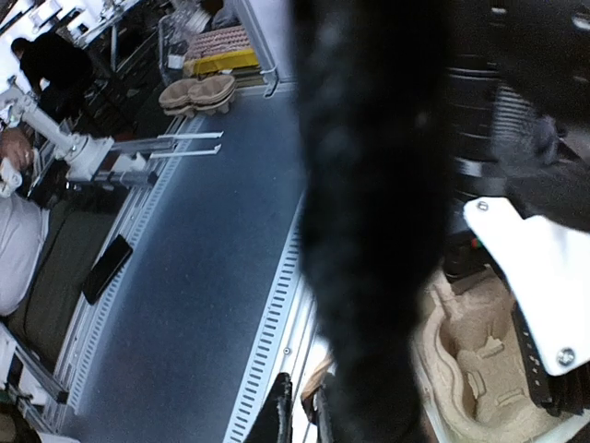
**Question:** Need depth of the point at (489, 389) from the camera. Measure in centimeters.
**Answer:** 16.2 cm.

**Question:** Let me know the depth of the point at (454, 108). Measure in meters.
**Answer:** 0.092 m.

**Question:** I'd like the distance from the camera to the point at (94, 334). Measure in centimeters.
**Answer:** 51.5 cm.

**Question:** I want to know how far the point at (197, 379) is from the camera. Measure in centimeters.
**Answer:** 42.2 cm.

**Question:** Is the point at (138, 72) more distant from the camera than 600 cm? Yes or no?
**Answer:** No.

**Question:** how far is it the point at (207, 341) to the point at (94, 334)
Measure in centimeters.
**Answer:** 28.6 cm.

